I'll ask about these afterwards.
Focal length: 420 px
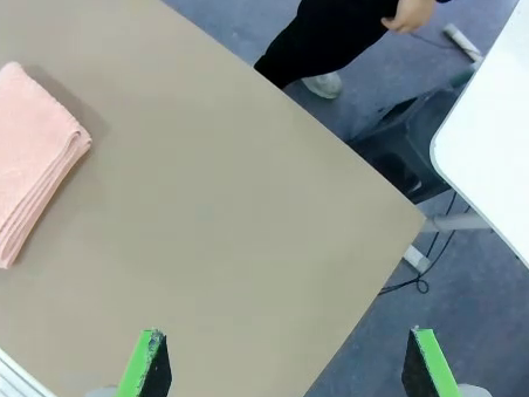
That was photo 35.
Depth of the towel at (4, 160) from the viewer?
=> Maybe 21 inches.
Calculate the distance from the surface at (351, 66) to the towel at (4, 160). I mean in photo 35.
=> 58 inches
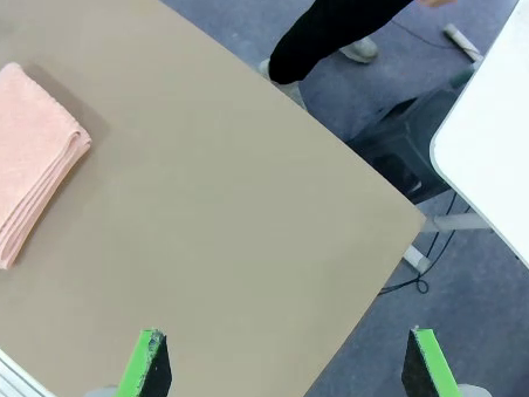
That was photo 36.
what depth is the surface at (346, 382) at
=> Maybe 62 inches.
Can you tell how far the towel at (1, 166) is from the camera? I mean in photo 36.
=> Somewhere near 21 inches.
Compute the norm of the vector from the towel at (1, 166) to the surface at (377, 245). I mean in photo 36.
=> That's roughly 23 inches.
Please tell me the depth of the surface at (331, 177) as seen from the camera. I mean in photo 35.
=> About 26 inches from the camera.
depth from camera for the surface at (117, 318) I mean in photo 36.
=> The camera is 23 inches from the surface at (117, 318).
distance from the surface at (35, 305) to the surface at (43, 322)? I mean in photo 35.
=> Roughly 1 inch in a straight line.
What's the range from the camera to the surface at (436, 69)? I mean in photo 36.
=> The camera is 69 inches from the surface at (436, 69).
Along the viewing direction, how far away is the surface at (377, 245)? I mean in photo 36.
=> Depth: 26 inches.
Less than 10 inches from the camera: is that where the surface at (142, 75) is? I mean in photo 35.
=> No
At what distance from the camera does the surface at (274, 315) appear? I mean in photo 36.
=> Somewhere near 25 inches.
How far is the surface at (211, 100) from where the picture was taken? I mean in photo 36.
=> 26 inches.
